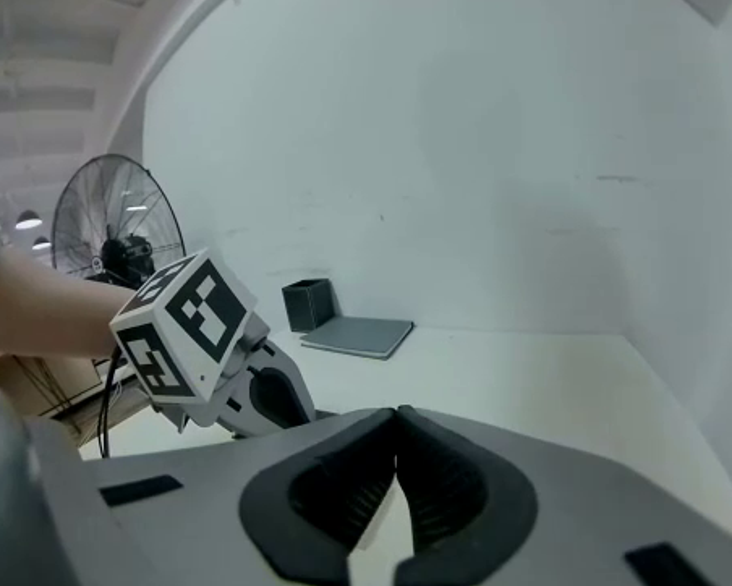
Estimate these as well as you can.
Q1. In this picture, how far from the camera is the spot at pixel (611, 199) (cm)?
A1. 30.7 cm

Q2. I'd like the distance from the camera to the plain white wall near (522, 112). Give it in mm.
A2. 342 mm

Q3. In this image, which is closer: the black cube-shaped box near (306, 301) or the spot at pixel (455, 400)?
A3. The spot at pixel (455, 400)

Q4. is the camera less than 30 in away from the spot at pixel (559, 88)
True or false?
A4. True

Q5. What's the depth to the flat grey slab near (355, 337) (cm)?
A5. 54.7 cm

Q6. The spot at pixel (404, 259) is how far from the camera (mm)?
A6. 547 mm

